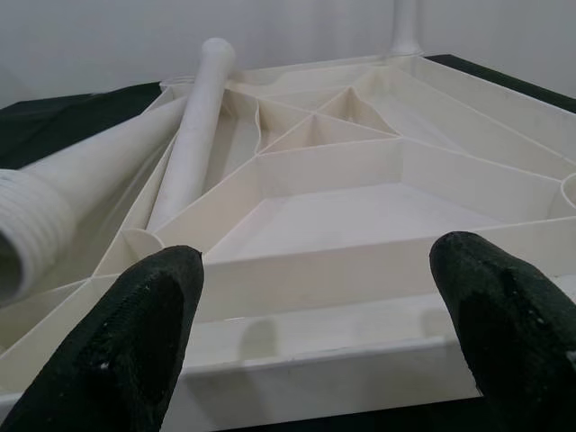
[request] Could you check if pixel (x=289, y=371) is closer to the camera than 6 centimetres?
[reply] no
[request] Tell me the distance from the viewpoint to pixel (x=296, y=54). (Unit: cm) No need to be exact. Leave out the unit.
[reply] 63
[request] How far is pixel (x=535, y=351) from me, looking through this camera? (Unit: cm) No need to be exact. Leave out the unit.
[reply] 6
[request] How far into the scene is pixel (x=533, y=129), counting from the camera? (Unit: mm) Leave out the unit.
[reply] 242
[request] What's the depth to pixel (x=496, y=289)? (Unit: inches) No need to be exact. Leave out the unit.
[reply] 3
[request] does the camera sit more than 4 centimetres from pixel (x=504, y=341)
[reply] yes
